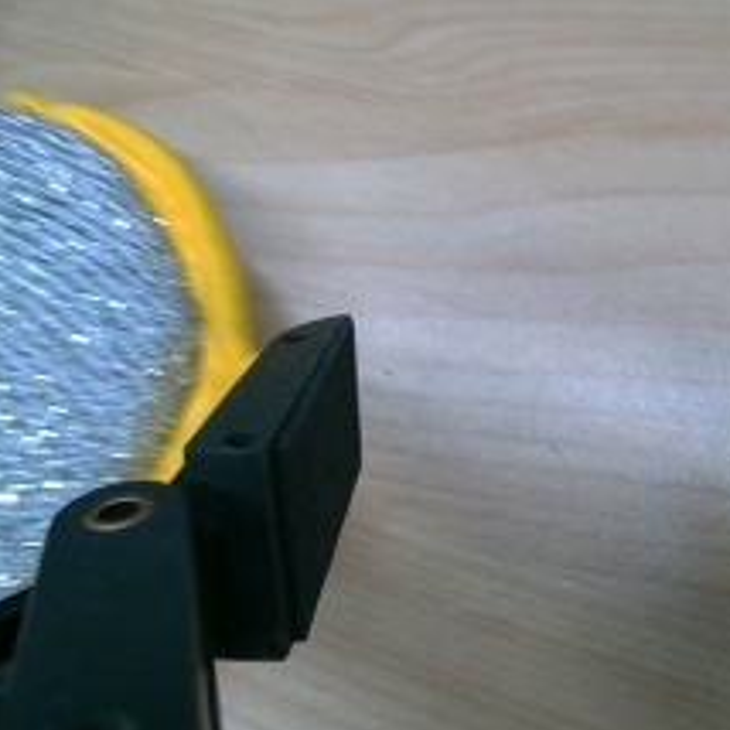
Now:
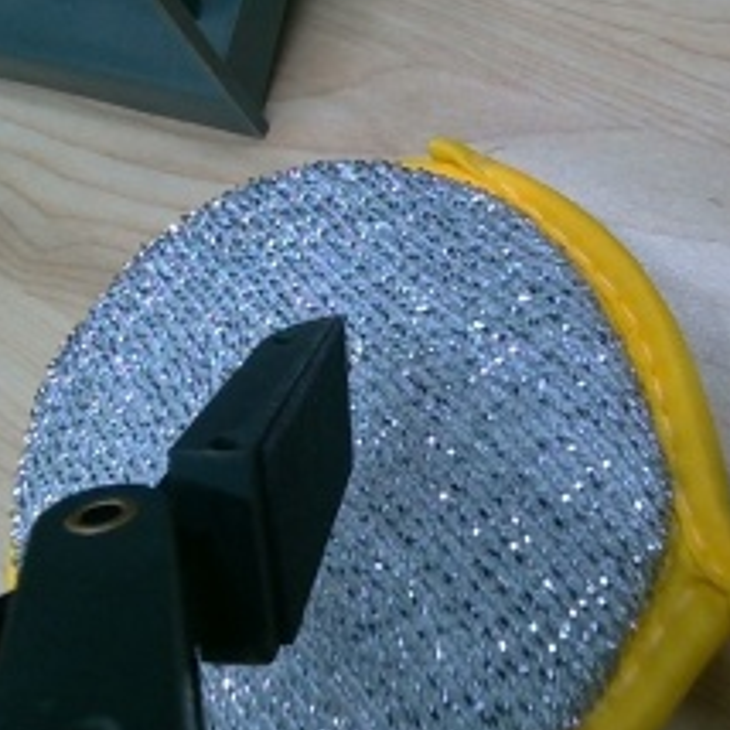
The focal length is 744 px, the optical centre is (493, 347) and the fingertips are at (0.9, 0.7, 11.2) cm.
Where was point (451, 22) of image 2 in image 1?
[67, 21]
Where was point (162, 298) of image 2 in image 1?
out of view
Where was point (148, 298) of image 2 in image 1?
out of view
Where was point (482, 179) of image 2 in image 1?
[51, 111]
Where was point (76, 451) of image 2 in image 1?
out of view
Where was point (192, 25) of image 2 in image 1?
out of view
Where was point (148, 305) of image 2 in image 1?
out of view
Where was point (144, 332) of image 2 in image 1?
out of view
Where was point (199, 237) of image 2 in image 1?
out of view
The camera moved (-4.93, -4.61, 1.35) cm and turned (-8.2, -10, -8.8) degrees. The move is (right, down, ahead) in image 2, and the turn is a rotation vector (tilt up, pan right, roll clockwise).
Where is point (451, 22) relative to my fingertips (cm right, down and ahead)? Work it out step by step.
Same point in image 1: (67, 21)
Lens distortion: small
Without the rotation = (67, 21) rotated by (8.2, 10, 8.8) degrees = (260, -137)
Shift in x = 260 − 451 = -191 px
Pixels from centre = 260 − 493 = -233 px
Depth = (focal length × move right − pixels from centre × move ahead) / shift = (744 × (-4.93) − (-233) × 1.35) / (-191) = (-3667.92 − (-314.55)) / (-191) = -3353.37 / (-191) = 17.6 cm
Right of the camera = (x − centre x) × depth / focal length = (451 − 493) × 17.6 / 744 = -1.0 cm
Down from the camera = (y − centre y) × depth / focal length = (22 − 347) × 17.6 / 744 = -7.7 cm
Offset = (right, down, depth) − fingertips = (-1.0, -7.7, 17.6) − (0.9, 0.7, 11.2) = (-1.9, -8.4, 6.4) cm
Between the fingers? no
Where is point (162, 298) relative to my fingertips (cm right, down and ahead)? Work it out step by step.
Same point in image 1: out of view, so can't triangulate
Depth ≈ 12.7 cm
Right of the camera = (x − centre x) × depth / focal length = (162 − 493) × 12.7 / 744 = -5.7 cm
Down from the camera = (y − centre y) × depth / focal length = (298 − 347) × 12.7 / 744 = -0.8 cm
Offset = (right, down, depth) − fingertips = (-5.7, -0.8, 12.7) − (0.9, 0.7, 11.2) = (-6.6, -1.5, 1.5) cm
Between the fingers? no
